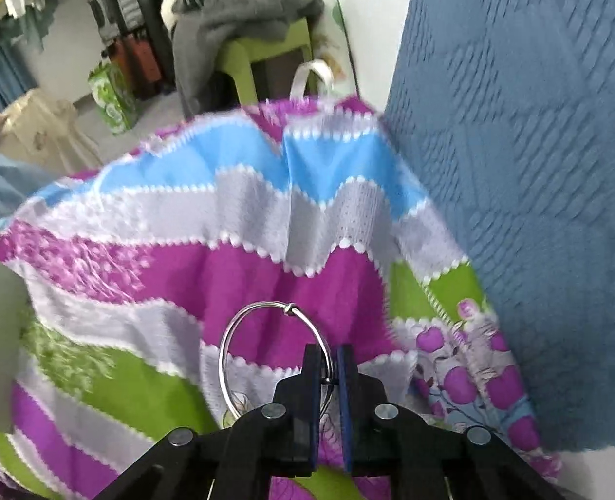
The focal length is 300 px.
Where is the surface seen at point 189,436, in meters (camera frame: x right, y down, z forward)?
(-0.032, 0.048, 0.063)

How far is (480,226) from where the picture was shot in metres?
0.191

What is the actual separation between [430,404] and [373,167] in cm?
17.9

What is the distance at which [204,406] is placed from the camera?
166 mm

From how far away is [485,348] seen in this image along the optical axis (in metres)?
0.154

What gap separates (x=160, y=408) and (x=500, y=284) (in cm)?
24.5

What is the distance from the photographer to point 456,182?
0.684ft

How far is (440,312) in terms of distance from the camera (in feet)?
0.614

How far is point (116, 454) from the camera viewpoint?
5.87 inches

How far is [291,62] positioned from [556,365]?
742 mm

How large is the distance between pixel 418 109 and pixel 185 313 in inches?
10.03

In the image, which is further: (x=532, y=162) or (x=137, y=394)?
(x=137, y=394)

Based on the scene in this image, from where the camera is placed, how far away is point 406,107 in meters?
0.250

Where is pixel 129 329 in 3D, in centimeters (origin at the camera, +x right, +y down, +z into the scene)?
(-14.1, 5.9, 19.9)

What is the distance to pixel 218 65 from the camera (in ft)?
1.711

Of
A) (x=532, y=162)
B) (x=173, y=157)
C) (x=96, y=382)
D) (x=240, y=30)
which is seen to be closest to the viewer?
(x=532, y=162)

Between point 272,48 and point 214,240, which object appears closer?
point 214,240

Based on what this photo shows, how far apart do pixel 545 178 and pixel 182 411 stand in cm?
25.5

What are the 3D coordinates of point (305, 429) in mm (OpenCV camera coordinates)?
(-1, 47, 70)

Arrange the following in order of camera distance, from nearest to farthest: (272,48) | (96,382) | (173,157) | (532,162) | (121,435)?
1. (532,162)
2. (121,435)
3. (96,382)
4. (173,157)
5. (272,48)

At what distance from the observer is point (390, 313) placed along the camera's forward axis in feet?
0.632

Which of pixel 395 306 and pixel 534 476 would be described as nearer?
pixel 534 476

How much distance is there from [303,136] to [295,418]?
237 millimetres
